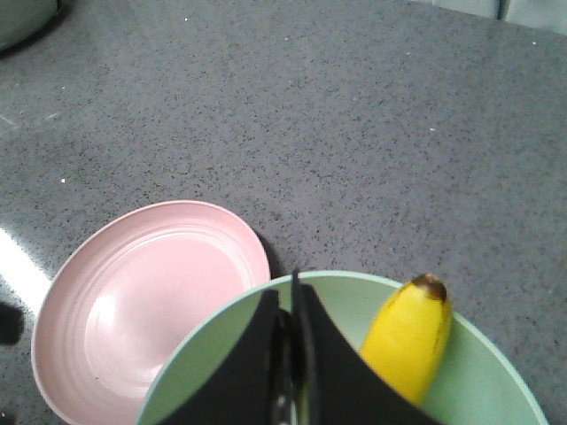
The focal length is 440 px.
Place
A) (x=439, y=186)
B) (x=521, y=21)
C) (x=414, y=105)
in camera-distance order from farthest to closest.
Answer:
(x=521, y=21) → (x=414, y=105) → (x=439, y=186)

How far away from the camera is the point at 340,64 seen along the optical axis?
541 millimetres

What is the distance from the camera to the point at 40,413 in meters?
0.341

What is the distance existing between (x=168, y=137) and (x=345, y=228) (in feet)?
0.815

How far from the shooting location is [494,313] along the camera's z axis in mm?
322

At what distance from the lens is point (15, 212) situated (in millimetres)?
484

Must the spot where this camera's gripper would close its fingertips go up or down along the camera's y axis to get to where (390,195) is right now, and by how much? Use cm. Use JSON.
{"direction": "up", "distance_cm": 3.9}

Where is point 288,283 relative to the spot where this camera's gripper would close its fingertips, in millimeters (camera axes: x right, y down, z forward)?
(1, 16, 142)

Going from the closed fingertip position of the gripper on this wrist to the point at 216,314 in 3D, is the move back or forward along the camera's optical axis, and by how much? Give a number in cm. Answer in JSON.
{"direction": "forward", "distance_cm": 13.7}

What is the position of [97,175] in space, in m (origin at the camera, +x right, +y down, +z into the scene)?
(-0.207, -0.030, 0.497)

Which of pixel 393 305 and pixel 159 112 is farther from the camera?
pixel 159 112

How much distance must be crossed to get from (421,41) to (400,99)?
0.360 feet

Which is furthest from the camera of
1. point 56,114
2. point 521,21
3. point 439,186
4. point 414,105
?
point 56,114

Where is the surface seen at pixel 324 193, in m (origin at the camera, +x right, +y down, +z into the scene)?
(0.042, -0.009, 0.420)

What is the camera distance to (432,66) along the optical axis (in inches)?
19.89

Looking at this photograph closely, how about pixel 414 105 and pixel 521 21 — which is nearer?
pixel 414 105

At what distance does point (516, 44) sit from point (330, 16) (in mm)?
240

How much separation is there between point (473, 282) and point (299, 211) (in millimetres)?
160

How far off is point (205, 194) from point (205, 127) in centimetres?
10.5

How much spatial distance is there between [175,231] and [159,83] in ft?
0.868

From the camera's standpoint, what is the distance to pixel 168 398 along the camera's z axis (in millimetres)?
245

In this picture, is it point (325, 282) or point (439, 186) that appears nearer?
point (325, 282)

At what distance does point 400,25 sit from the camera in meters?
0.566

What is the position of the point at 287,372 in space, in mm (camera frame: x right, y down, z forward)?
(1, 38, 97)

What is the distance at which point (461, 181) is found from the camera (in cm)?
39.9

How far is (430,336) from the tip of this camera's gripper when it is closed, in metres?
0.119

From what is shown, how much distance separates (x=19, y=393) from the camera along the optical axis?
1.162 ft
